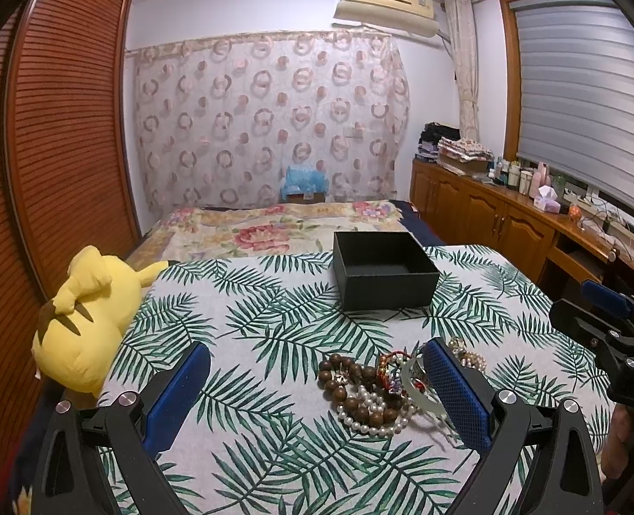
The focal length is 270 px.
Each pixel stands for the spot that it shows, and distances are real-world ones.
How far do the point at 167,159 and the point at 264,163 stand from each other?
83.7cm

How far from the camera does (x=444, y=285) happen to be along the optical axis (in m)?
0.393

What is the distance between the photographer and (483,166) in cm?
155.5

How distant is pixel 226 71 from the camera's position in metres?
1.614

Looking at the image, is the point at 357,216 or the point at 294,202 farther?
the point at 294,202

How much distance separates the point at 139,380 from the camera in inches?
8.80

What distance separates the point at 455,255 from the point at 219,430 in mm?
491

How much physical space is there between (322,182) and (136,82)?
1.888 metres

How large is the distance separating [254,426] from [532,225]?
147.4 centimetres

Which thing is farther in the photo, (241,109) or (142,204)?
(142,204)

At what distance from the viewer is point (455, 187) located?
5.478 ft

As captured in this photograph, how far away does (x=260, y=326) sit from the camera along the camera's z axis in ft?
1.033

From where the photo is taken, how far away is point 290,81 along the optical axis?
1.756 meters

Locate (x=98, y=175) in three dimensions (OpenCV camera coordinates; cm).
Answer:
(-93.2, -36.4, 80.9)

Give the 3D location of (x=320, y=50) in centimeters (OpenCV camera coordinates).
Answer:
(2.4, -166.0, 164.9)

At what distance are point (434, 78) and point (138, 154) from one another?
2668 millimetres

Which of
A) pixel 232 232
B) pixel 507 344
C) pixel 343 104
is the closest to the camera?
pixel 507 344

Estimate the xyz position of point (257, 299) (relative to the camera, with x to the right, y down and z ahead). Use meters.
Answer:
(-0.082, 0.058, 0.361)

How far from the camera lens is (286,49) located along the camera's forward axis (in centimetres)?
161.3

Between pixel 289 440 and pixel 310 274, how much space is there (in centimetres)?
26.5

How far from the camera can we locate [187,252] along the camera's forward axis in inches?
41.30

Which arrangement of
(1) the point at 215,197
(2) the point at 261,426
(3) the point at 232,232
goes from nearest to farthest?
(2) the point at 261,426 → (3) the point at 232,232 → (1) the point at 215,197
